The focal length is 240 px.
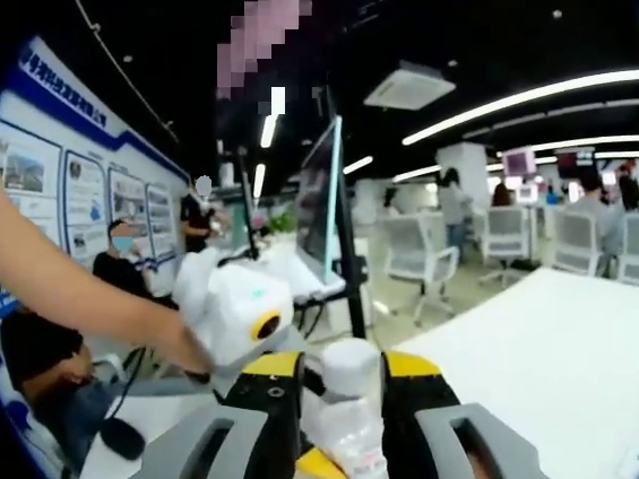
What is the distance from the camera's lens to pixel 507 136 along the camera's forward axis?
3951 millimetres

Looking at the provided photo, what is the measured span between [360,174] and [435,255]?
13.416 ft

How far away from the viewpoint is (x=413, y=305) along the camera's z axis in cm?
226.7

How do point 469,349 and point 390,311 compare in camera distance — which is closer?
point 469,349

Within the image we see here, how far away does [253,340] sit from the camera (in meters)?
0.143

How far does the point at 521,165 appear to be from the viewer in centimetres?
210.5

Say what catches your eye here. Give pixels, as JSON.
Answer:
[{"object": "tabletop", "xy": [554, 356]}, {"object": "monitor", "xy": [322, 203]}, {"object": "bottle", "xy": [346, 414]}]

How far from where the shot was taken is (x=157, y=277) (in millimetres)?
2750

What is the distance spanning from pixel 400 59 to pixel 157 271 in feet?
13.458

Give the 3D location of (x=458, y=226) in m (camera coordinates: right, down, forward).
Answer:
(1.859, -0.188, 2.834)

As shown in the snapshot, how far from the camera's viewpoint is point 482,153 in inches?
171.17

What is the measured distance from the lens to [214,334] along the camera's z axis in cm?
13.5

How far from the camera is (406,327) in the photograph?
1877 mm

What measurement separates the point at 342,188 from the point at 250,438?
0.423 m

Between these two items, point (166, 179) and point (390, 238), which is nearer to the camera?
point (390, 238)

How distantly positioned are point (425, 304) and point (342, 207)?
2.181 meters

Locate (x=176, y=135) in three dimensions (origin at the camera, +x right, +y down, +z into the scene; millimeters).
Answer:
(-2423, -1758, 3237)

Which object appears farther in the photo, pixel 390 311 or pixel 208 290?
pixel 390 311
